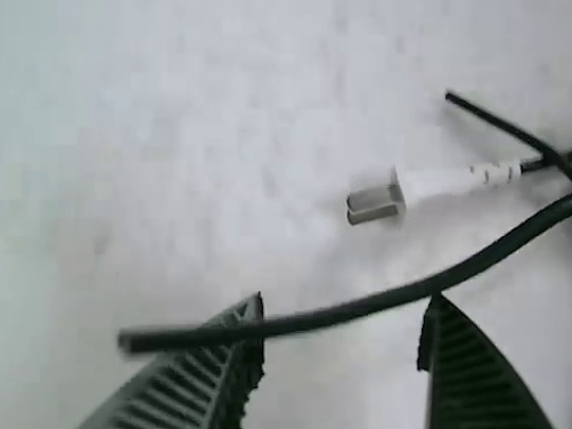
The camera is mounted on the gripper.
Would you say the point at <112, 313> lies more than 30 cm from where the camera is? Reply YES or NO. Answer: NO
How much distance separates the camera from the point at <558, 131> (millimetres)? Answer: 158 mm
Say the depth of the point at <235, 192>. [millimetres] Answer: 180 mm
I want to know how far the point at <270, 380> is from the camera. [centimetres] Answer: 16.0 cm
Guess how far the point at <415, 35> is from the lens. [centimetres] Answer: 17.9 cm
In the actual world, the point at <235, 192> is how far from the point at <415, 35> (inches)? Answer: 3.3 in
